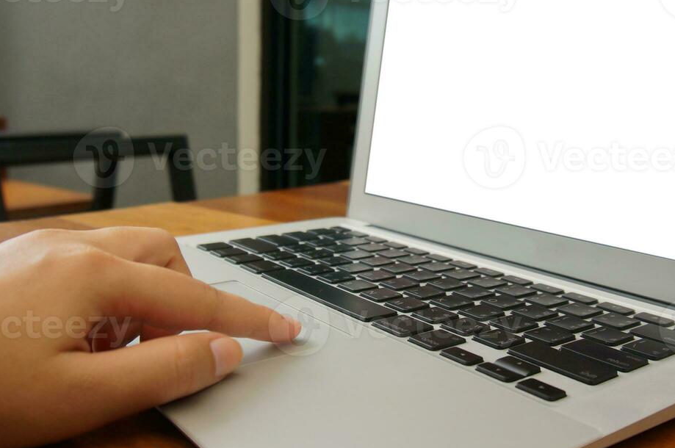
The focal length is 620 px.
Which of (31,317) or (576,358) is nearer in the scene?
(31,317)

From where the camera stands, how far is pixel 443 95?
57cm

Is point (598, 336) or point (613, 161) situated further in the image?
point (613, 161)

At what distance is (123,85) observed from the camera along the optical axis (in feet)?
7.85

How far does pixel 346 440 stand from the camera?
0.82 feet

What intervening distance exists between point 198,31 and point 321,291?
72.8 inches

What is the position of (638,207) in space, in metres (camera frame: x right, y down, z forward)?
(0.20, -0.01, 0.42)

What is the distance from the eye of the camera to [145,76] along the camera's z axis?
230 cm

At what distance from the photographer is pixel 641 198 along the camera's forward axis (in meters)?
0.41

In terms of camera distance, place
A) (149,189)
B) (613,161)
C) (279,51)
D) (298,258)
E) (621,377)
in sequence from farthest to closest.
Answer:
(149,189), (279,51), (298,258), (613,161), (621,377)

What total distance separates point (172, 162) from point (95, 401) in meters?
0.94

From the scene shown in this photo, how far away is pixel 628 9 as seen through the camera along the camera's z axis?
0.42 metres

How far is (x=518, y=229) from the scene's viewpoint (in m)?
0.49

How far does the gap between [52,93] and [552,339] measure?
2856mm

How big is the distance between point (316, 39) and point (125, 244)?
1586 millimetres

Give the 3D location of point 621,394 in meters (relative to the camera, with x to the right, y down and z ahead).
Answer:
(0.13, 0.08, 0.28)

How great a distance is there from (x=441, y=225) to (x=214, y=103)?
1.65m

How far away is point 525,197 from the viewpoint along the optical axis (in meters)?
0.49

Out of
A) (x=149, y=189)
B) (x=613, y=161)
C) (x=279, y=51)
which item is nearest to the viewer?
(x=613, y=161)

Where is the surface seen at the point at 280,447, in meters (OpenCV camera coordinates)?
(-0.02, 0.09, 0.24)

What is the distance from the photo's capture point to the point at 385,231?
2.01 ft

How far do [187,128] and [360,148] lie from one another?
1639mm

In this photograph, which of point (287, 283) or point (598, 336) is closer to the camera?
point (598, 336)
